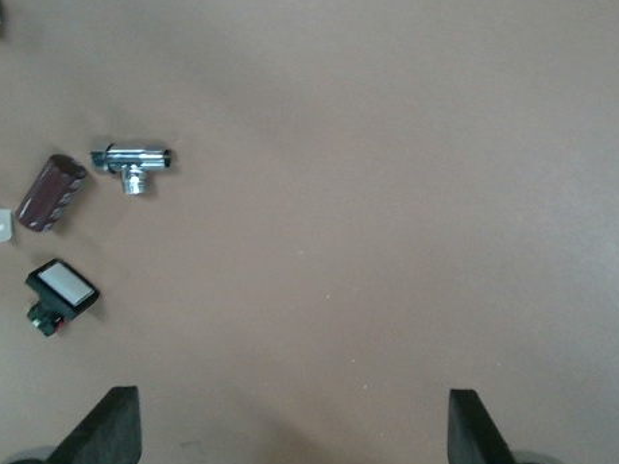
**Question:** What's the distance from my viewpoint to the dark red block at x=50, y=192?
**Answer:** The depth is 0.415 m.

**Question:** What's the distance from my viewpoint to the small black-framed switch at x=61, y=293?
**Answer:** The depth is 0.432 m.

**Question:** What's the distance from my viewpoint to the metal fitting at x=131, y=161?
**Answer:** The depth is 0.402 m.

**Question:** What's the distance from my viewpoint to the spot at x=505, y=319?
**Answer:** The depth is 0.404 m.

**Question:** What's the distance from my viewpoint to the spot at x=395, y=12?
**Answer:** The depth is 0.359 m.

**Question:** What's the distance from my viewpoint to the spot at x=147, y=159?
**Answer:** The depth is 0.401 m.

